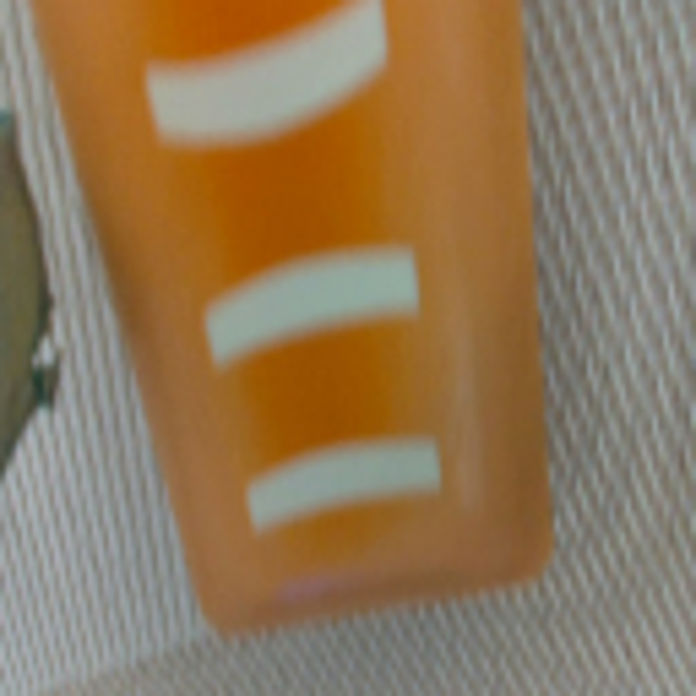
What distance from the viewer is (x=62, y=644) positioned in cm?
9.0

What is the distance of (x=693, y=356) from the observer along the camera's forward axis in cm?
8.1

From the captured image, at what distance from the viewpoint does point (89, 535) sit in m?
0.09

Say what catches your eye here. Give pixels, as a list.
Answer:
- block [328,301]

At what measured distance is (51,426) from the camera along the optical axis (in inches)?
3.16

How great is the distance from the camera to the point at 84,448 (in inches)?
3.19

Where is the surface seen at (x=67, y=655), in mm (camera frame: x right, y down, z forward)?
(-38, 30, 90)

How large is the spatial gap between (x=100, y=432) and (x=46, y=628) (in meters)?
0.02

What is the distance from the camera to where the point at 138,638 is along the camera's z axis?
90 mm

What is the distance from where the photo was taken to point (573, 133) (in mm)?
72

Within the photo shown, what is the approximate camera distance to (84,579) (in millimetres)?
86

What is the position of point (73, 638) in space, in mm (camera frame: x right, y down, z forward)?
(-37, 29, 89)
